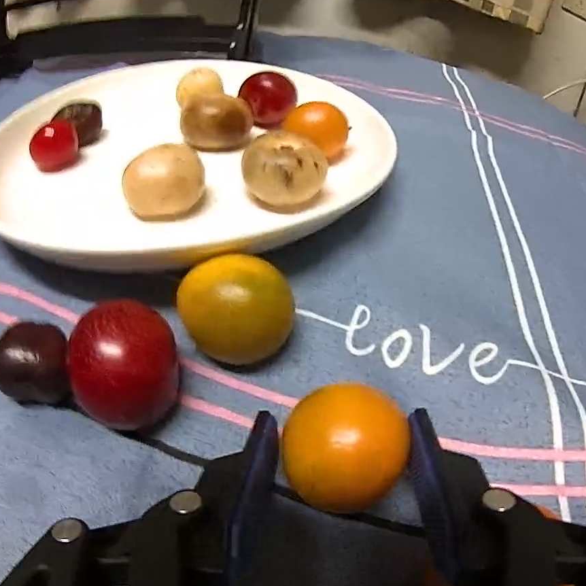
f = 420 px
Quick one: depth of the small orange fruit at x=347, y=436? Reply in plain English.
Approximately 10.3 cm.
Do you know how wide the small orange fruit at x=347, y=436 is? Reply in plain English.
3.4 cm or so.
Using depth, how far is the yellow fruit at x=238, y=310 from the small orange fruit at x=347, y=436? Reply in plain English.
Close to 5.5 cm.
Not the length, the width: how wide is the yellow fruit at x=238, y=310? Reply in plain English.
Something like 3.8 cm.
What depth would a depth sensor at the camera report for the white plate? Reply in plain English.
Roughly 17.6 cm.
